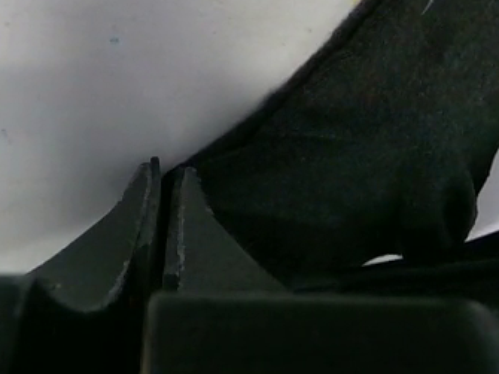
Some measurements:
Is the dark sock positioned less than 2.6 cm from the arm's fingertips? (yes/no) No.
